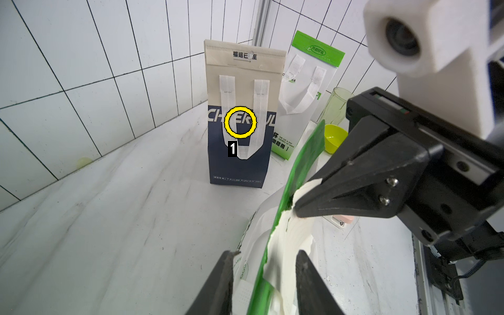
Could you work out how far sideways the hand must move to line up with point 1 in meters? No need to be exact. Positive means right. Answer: -0.04
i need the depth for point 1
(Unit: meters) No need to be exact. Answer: 0.31
